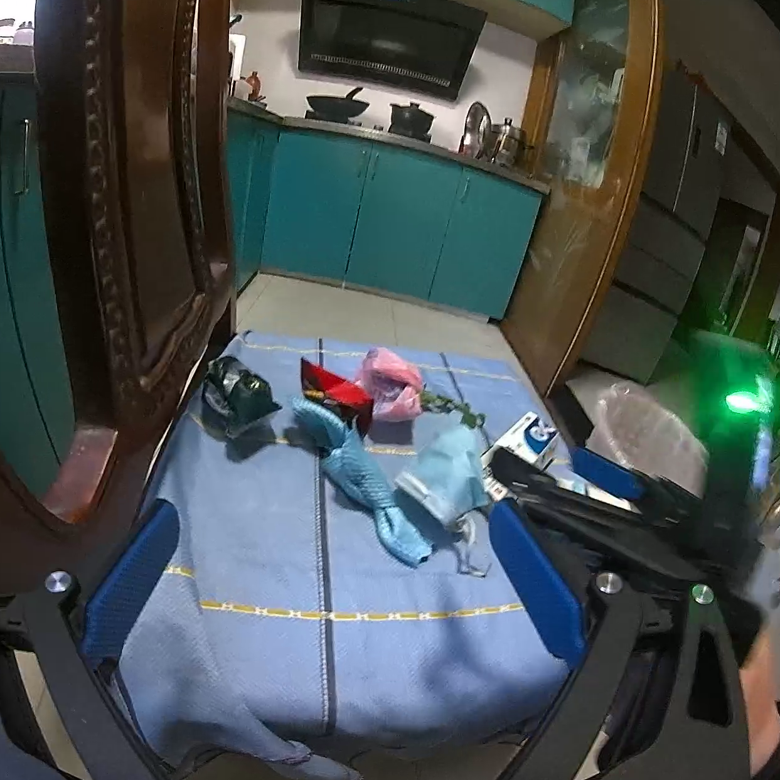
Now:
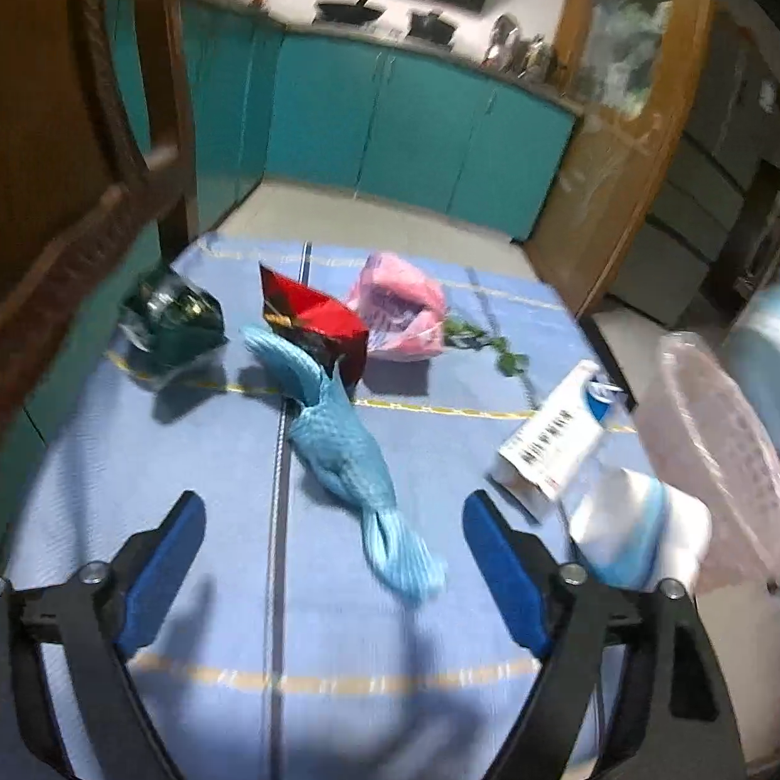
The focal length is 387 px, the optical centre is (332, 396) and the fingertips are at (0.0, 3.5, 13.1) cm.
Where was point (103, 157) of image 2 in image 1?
[192, 274]
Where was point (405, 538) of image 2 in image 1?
[404, 524]
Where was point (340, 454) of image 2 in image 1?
[359, 472]
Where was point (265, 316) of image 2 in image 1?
[303, 392]
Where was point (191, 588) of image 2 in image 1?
[265, 562]
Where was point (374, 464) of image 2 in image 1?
[381, 479]
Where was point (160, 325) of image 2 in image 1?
[234, 395]
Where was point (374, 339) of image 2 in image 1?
[376, 406]
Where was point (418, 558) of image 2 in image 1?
[413, 536]
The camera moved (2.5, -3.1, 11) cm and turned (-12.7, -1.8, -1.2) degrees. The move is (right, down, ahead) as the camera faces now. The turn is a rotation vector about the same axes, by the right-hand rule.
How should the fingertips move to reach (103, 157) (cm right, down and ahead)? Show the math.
Match in image 1: (192, 274)
Lens distortion: too large to triangulate
Depth ≈ 15.9 cm
Right of the camera ≈ -13.0 cm
Down from the camera ≈ -13.6 cm
Offset = (right, down, depth) - fingertips = (-13.0, -13.6, 15.9) - (0.0, 3.5, 13.1) = (-13.0, -17.1, 2.8) cm
Is that point where the fingertips would close? no
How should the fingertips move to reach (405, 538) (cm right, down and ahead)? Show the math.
Match in image 1: (404, 524)
Lens distortion: small
Without the rotation = (404, 524) rotated by (12.7, 1.8, 1.2) degrees = (411, 436)
Disparity in y = 436 - 538 = -102 px
Pixels from centre = 436 - 396 = 40 px
Depth = (focal length * move down - pixels from centre * move ahead) / disparity = (387 * (-3.1) - 40 * 11) / (-102) = (-1199.7 - 440) / (-102) = -1639.7 / (-102) = 16.1 cm
Right of the camera ≈ 3.3 cm
Down from the camera ≈ 6.3 cm
Offset = (right, down, depth) - fingertips = (3.3, 6.3, 16.1) - (0.0, 3.5, 13.1) = (3.3, 2.8, 3.0) cm
Is that point where the fingertips would close? no
